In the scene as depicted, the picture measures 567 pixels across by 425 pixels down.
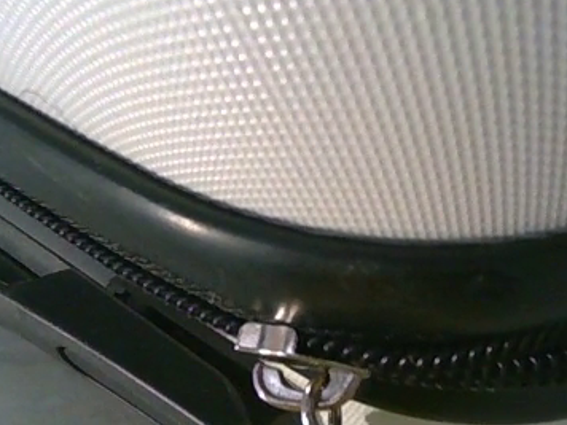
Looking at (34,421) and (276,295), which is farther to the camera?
(34,421)

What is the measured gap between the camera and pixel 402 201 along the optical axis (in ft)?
0.219

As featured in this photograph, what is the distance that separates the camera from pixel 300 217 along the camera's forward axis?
0.235ft

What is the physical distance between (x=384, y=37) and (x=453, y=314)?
3.2 cm

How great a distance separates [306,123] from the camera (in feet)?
0.209

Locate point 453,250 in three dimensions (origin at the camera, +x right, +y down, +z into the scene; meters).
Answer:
(0.019, 0.004, 0.068)

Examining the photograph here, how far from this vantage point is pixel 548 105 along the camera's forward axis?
0.060 m

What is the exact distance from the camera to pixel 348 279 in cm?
7.0

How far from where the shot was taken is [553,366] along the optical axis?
0.235 feet

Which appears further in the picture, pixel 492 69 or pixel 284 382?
pixel 284 382

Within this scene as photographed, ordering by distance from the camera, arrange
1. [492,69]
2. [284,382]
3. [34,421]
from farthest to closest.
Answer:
[34,421] → [284,382] → [492,69]

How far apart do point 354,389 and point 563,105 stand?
4.2 cm

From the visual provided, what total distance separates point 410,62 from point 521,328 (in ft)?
0.113

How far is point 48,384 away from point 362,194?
0.157 m

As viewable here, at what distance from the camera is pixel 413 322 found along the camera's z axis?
71 millimetres

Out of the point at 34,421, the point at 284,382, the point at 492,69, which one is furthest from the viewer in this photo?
the point at 34,421

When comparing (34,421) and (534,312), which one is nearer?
(534,312)

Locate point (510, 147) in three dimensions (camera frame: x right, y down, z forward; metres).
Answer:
(0.023, -0.007, 0.062)

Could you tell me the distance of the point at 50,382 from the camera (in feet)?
0.629

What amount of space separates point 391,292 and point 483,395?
2.0cm

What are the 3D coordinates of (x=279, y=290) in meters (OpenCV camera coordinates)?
(0.000, 0.009, 0.074)

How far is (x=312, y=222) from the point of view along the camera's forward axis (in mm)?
71
